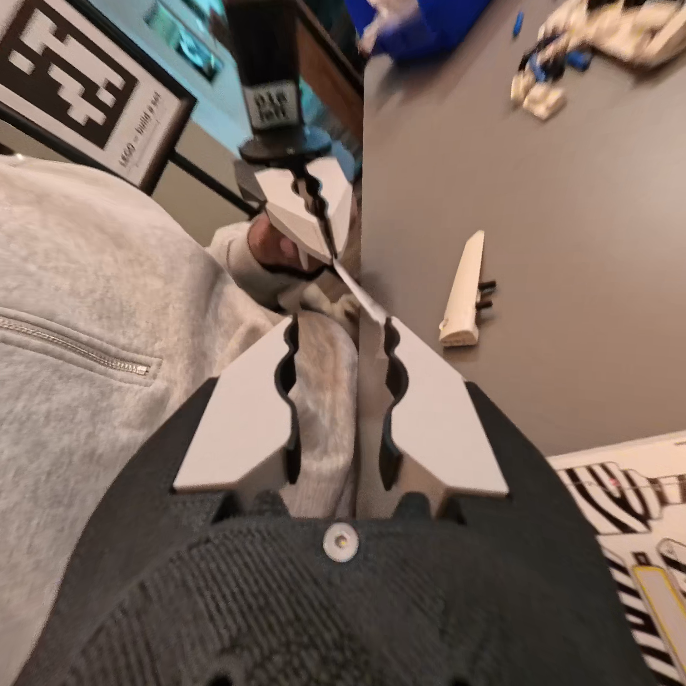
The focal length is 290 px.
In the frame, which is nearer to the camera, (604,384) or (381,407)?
(604,384)

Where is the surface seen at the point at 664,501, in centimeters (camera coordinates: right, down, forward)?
(11.3, 5.6, 10.1)

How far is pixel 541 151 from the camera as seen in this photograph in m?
0.194

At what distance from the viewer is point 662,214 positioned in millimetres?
133

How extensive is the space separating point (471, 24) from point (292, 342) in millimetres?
437

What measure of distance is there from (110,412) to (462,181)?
0.312 m

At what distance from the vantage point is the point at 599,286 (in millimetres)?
140

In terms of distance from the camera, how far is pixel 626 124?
160 millimetres

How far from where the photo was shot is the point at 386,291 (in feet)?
0.851

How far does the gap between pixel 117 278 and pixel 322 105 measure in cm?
488.6

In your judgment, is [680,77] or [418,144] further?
[418,144]

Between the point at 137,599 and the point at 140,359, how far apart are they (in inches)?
7.96

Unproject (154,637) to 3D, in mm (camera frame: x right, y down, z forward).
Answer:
(-26, 41, 40)

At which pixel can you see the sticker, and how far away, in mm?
[358, 293], 163 mm

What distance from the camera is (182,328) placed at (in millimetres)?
225

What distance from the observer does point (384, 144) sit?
1.241 feet

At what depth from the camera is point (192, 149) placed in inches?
129.65

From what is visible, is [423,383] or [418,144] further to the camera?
[418,144]
